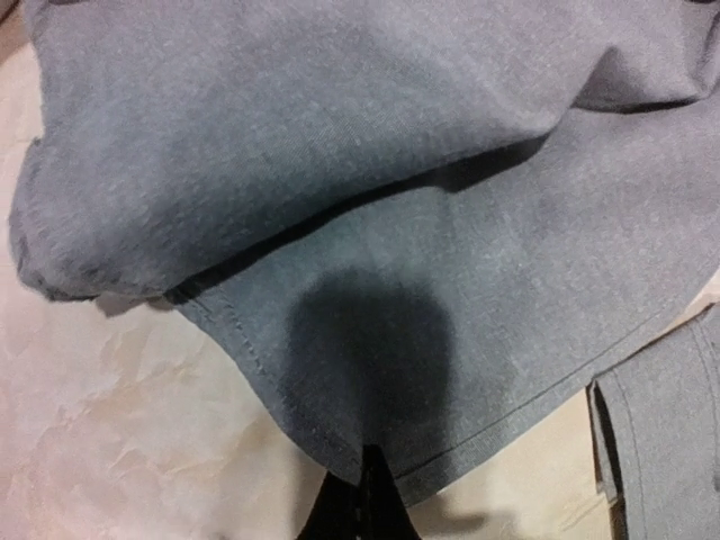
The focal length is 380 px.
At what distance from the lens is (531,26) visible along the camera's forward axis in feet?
0.258

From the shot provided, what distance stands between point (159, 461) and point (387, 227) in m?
0.107

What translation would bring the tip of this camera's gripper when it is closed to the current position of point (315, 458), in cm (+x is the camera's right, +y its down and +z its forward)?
(-1.2, 0.4, 0.9)

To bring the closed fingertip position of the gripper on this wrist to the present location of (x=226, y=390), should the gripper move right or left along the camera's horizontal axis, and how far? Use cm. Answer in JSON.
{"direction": "left", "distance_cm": 4.0}

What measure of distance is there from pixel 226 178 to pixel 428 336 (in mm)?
67

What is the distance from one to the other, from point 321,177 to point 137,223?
41mm

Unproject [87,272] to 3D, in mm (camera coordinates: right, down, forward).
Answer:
(-62, 2, 72)

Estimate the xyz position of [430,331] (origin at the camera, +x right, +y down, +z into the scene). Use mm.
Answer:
(20, 19, 104)

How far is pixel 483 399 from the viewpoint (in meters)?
0.101

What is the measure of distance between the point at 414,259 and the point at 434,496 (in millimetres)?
73

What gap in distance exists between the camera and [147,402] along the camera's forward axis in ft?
0.350

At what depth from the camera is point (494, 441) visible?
0.326 feet

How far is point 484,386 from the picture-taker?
0.101 m

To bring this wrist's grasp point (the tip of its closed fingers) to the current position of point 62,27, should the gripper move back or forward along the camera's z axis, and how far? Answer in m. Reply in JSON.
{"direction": "forward", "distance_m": 0.020}

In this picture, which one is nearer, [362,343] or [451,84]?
[451,84]

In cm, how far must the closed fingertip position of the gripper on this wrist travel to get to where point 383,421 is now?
1.4

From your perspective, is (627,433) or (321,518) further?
(627,433)

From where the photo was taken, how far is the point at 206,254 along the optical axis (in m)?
0.087

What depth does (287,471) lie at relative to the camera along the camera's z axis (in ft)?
0.340

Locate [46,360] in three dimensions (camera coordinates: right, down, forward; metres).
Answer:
(-0.118, 0.037, 0.109)

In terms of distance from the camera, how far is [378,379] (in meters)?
0.104

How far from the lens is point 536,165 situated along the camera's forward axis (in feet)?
0.350

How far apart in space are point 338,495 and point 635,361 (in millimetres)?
97

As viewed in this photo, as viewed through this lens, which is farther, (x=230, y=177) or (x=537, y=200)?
(x=537, y=200)
